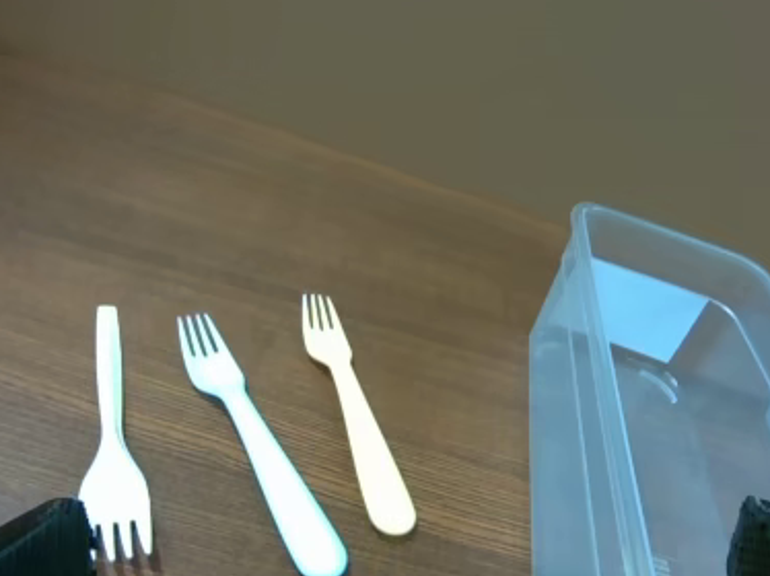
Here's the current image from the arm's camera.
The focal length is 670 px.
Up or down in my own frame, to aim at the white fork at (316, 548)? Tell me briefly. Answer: Should be down.
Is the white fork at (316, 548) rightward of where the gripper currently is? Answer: No.
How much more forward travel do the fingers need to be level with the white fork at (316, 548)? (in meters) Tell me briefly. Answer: 0.128 m from the fingertips.
